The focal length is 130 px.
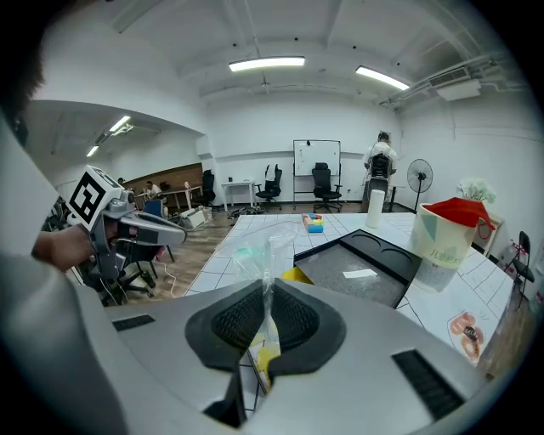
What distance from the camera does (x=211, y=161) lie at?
3.230 metres

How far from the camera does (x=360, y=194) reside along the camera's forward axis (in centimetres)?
328.6

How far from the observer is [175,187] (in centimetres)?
351.2

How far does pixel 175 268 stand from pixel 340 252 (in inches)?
71.63

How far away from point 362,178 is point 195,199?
476.2 centimetres

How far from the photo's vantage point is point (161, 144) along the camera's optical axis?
3036mm

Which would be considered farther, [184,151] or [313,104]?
[184,151]

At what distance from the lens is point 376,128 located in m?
2.581

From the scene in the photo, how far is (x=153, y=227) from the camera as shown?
0.150 metres

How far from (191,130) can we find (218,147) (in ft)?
2.816

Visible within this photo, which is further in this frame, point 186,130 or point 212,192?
point 212,192

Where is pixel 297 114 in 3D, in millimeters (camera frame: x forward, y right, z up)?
(2732, 656, 2573)

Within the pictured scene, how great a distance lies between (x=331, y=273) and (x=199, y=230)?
2.618 m

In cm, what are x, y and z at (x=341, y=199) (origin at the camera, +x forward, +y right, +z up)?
(340.1, 200.7, 47.0)

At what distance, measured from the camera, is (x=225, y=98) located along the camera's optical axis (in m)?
2.654

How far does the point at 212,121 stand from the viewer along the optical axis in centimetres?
289.1

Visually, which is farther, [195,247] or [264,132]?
[264,132]

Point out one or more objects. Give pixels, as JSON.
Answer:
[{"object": "package", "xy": [265, 256]}]
